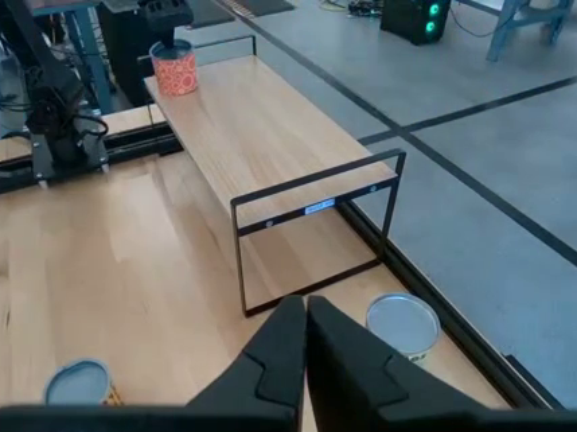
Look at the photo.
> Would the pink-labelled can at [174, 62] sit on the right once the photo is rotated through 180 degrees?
Yes.
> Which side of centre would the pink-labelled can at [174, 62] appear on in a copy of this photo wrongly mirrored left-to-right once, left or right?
Right.
